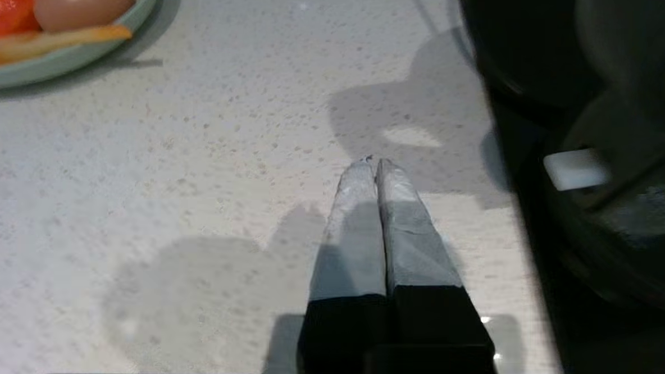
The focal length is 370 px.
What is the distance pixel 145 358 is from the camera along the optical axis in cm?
16.4

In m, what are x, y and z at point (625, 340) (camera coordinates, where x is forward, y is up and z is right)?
(0.178, -0.078, 0.150)

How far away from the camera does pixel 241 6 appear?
12.02 inches

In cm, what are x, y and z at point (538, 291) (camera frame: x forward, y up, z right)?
(18.7, -5.5, 10.9)

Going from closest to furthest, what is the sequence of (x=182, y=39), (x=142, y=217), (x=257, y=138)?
(x=142, y=217) < (x=257, y=138) < (x=182, y=39)

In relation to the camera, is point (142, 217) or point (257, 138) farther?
point (257, 138)

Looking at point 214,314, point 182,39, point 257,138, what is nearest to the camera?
point 214,314

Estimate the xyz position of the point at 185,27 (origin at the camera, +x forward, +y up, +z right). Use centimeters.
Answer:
(28.7, 12.5, -11.6)

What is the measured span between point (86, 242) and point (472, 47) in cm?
29.7

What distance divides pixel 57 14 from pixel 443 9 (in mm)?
291

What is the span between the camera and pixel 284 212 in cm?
20.6

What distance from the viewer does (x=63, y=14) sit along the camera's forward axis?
237 millimetres

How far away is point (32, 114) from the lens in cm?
23.5

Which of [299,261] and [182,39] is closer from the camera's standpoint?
[299,261]

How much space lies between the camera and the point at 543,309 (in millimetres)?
182

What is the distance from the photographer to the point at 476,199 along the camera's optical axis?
216 millimetres

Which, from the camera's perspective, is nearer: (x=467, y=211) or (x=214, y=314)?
(x=214, y=314)

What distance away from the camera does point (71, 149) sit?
8.74 inches

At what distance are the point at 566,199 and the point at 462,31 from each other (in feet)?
0.622

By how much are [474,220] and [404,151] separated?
2.42 inches

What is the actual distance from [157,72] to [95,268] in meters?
0.145

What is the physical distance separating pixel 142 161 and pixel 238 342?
123mm

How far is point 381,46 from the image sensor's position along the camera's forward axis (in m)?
0.287
